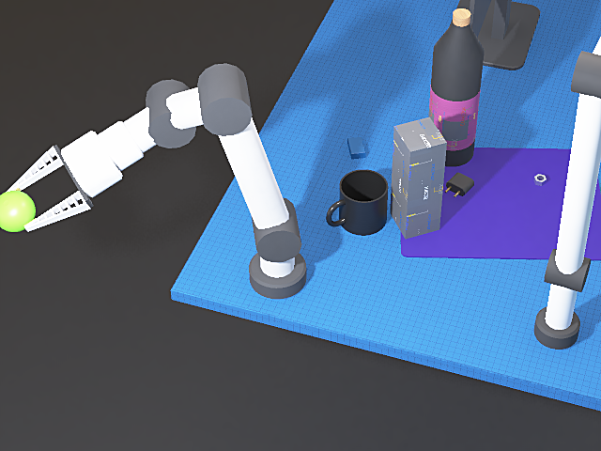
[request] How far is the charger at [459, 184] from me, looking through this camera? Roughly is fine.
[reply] 2.4 m.
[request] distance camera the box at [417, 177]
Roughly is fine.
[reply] 2.2 m or so.
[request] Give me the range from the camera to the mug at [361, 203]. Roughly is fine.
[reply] 2.3 m or so.
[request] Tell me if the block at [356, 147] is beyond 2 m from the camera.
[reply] Yes
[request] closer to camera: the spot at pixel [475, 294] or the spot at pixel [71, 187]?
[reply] Looks like the spot at pixel [475, 294].
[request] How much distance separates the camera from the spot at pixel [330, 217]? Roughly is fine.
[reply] Close to 2.3 m.
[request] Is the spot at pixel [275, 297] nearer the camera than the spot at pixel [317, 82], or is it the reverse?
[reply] I'd say the spot at pixel [275, 297].
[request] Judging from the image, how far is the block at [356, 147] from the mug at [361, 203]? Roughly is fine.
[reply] My estimate is 0.2 m.
